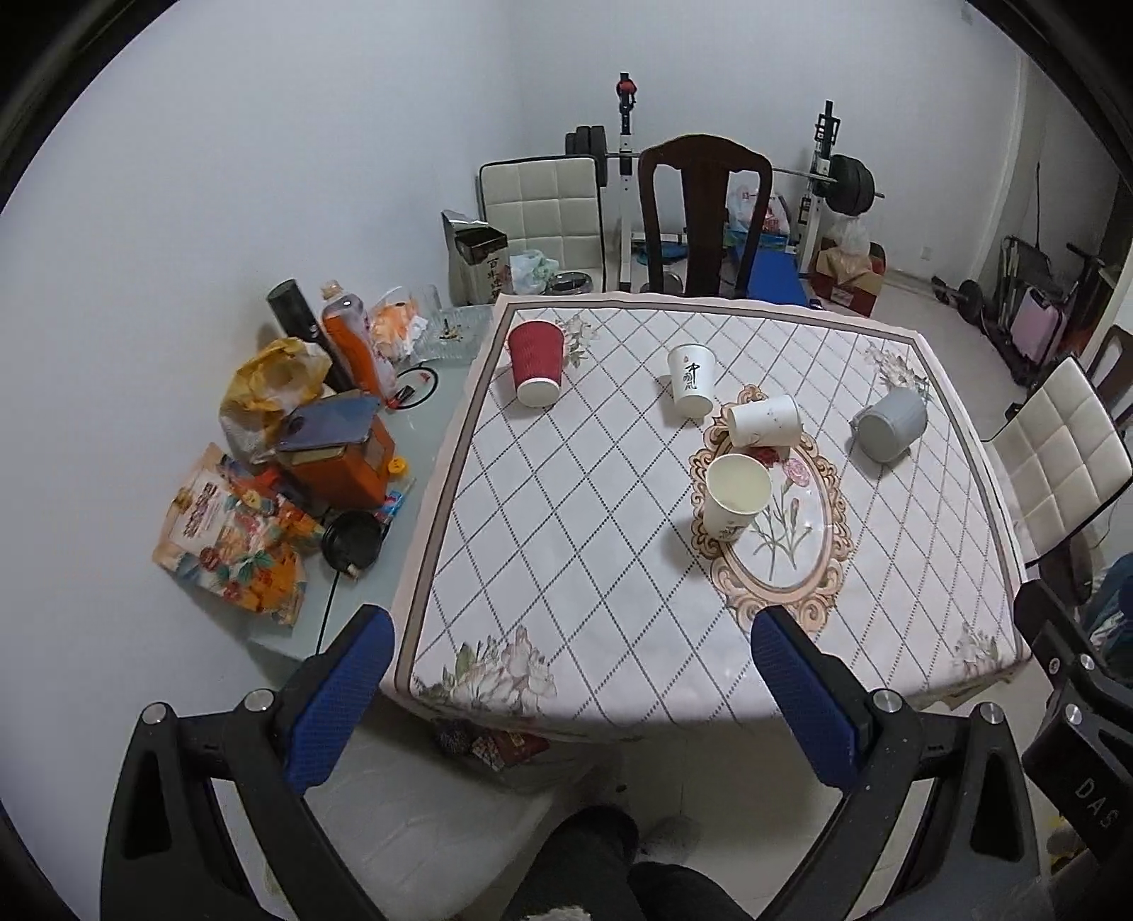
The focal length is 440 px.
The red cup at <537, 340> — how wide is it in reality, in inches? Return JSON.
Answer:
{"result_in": 2.8}
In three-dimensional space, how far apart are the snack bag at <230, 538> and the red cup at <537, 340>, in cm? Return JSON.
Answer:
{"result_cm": 49.6}
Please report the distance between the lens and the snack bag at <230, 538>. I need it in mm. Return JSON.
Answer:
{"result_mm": 407}
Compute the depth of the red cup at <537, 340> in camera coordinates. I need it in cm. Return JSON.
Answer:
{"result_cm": 60.5}
